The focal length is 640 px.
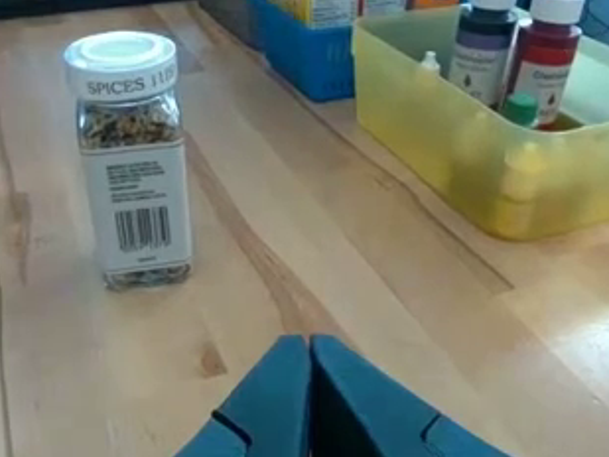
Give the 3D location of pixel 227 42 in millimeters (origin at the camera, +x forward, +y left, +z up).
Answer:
(586, 70, 167)

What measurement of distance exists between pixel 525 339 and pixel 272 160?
7.56 inches

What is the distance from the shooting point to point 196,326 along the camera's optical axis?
280 millimetres

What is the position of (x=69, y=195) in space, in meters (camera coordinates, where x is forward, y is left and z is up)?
(0.362, 0.135, 0.019)

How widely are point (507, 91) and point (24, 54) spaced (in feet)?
1.303

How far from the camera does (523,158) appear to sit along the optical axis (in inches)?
12.27

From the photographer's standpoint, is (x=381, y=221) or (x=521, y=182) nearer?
(x=521, y=182)

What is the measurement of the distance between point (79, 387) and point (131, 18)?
47.7 centimetres

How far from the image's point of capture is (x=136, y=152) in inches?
10.14

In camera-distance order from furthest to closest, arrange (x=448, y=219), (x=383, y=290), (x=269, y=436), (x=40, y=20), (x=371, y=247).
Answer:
(x=40, y=20) > (x=448, y=219) > (x=371, y=247) > (x=383, y=290) > (x=269, y=436)

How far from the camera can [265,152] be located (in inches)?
16.29

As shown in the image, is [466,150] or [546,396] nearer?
[546,396]

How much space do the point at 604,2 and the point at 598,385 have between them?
3.304 metres

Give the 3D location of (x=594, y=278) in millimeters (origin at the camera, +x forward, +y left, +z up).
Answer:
(321, -140, -25)

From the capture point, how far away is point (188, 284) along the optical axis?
11.93 inches

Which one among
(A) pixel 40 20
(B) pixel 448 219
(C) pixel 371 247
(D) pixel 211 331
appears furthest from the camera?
(A) pixel 40 20

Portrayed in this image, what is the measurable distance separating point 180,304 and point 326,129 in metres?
0.199

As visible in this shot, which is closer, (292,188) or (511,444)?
(511,444)

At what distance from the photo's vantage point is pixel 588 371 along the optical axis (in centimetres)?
26.9

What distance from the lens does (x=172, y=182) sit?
10.81 inches

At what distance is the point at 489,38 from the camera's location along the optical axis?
0.399 meters

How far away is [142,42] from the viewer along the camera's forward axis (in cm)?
25.9

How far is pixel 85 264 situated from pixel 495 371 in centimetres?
19.6
